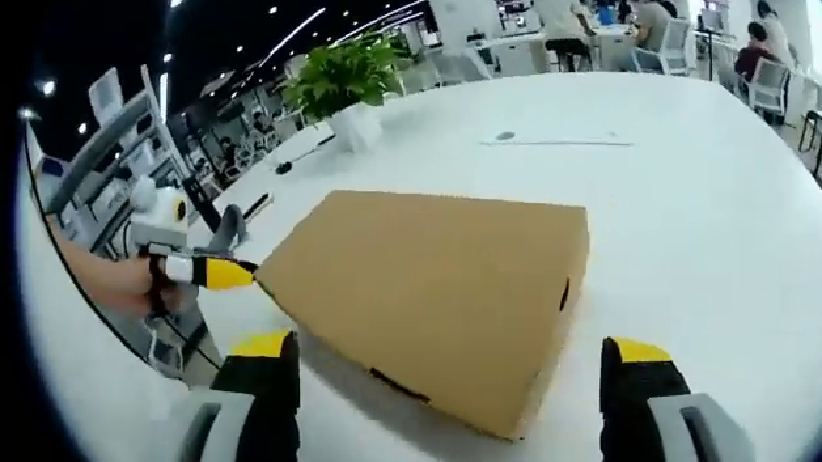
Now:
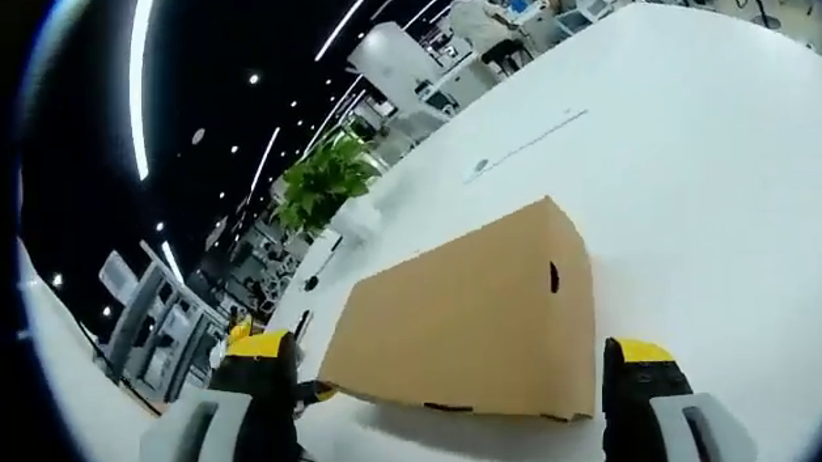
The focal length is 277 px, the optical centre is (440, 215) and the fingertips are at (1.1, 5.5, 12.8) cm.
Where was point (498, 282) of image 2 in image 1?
[505, 269]
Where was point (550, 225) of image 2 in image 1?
[578, 238]
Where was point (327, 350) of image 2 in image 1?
[276, 248]
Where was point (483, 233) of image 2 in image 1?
[500, 208]
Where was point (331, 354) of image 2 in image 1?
[279, 254]
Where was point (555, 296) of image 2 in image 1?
[559, 315]
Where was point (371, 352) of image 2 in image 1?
[324, 275]
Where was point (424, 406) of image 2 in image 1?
[369, 370]
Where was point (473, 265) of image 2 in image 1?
[481, 236]
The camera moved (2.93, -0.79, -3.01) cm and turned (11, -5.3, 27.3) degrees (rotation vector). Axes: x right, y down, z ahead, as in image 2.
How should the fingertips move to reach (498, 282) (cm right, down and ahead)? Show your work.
In image 1: (505, 269)
Lens distortion: small
With the camera's turn undone = (505, 269) rotated by (-11, 5.3, -27.3) degrees = (568, 282)
Disparity in x = 568 - 498 = 70 px
Pixels from centre = 568 - 440 = 128 px
Depth = (focal length * move right - pixels from centre * move ahead) / disparity = (277 * 2.93 - 128 * (-3.01)) / 70 = (811.61 - (-385.28)) / 70 = 1196.89 / 70 = 17.1 cm
Right of the camera: about 3.7 cm
Down from the camera: about 4.3 cm
Offset = (right, down, depth) - fingertips = (3.7, 4.3, 17.1) - (1.1, 5.5, 12.8) = (2.6, -1.2, 4.3) cm
Between the fingers? no
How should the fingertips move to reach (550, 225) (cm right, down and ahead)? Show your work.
In image 1: (578, 238)
Lens distortion: too large to triangulate
Depth by eye: about 17.6 cm
Right of the camera: about 7.4 cm
Down from the camera: about 0.7 cm
Offset = (right, down, depth) - fingertips = (7.4, 0.7, 17.6) - (1.1, 5.5, 12.8) = (6.3, -4.8, 4.8) cm
Between the fingers? no
